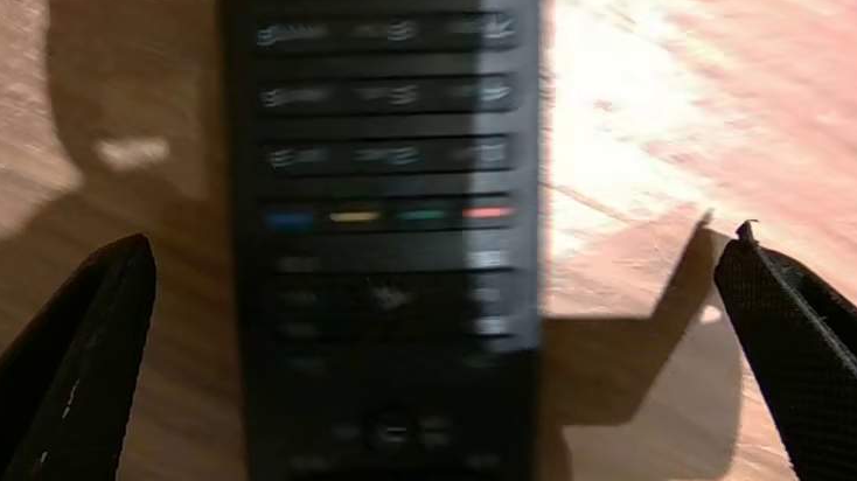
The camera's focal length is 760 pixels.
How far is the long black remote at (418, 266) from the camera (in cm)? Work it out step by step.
True size ≈ 4.5 cm
Endpoints: (236, 266), (537, 266)
Size in the image = 537 − 236 = 301 px
Depth = focal length × true size ÷ size in the image = 760 × 4.5 ÷ 301 = 11.4 cm
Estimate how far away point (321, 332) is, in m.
0.115
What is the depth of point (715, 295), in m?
0.129
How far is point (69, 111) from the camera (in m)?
0.125
